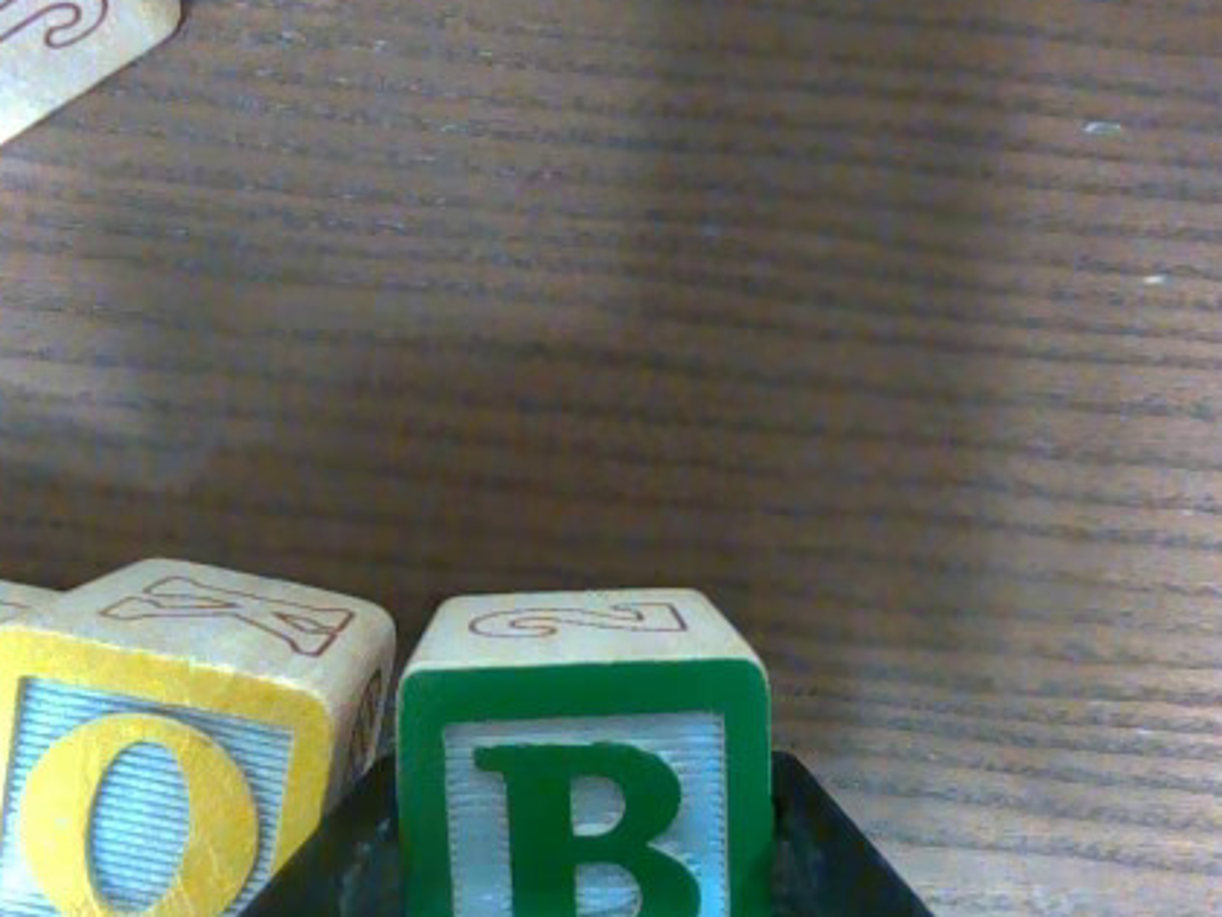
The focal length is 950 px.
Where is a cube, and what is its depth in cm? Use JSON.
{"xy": [170, 732], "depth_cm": 8.0}
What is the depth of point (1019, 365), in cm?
10.5
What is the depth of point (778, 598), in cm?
10.7
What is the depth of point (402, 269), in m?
0.102
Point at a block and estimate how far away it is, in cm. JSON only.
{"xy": [583, 697], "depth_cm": 7.7}
